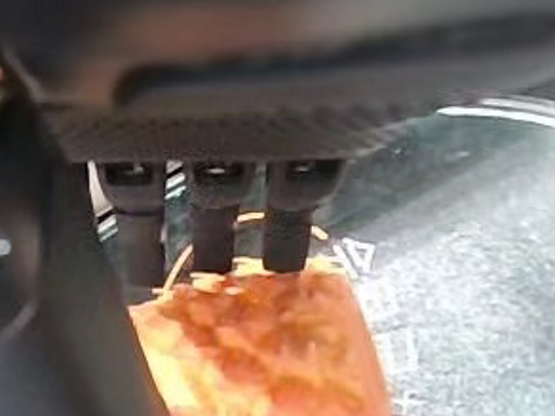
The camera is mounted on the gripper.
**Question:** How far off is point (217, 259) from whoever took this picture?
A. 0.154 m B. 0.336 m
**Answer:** A

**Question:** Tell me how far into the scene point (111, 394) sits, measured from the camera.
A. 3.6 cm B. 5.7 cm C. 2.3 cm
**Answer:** B

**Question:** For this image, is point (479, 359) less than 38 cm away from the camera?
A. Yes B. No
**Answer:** A

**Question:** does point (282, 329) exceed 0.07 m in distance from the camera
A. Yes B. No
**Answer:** A

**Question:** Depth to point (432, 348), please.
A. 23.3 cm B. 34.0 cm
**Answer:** A

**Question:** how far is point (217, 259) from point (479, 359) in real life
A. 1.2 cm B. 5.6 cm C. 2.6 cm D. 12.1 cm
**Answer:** D

